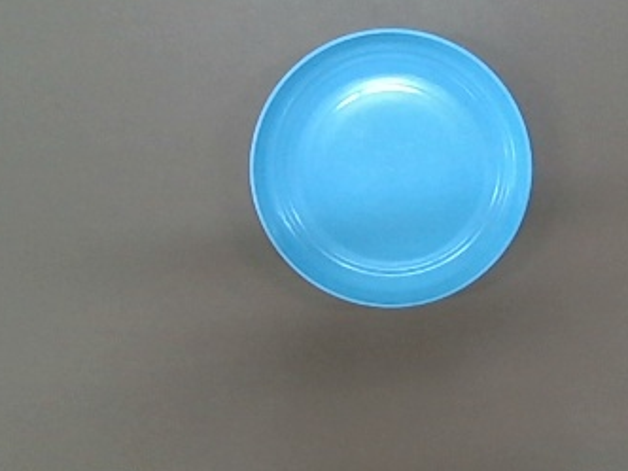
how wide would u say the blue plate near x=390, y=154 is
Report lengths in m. approx. 0.20 m
